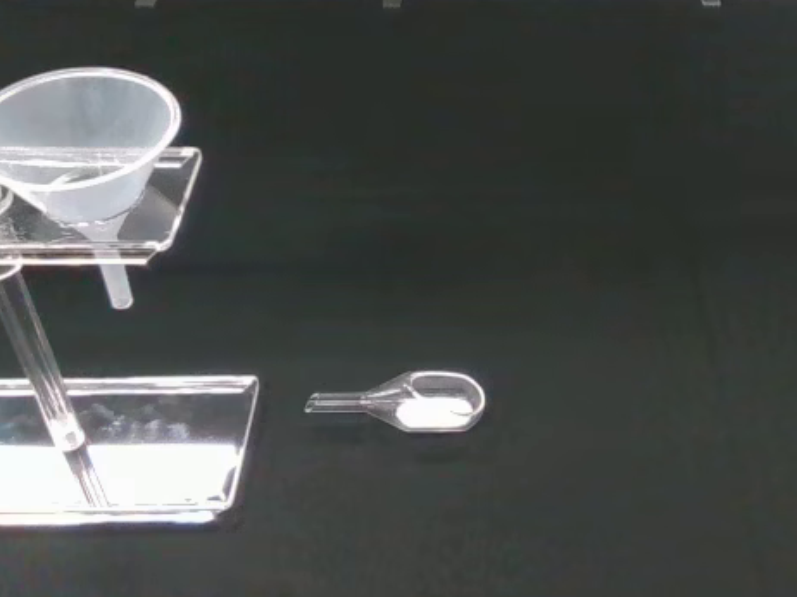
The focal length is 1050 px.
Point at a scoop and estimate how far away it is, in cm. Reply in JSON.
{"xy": [407, 404], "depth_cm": 63.3}
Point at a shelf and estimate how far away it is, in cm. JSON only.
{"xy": [168, 206], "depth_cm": 48.8}
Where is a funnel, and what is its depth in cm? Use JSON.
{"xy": [78, 145], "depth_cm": 50.3}
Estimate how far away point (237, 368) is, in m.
0.66
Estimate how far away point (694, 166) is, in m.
0.84
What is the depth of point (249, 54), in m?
0.95
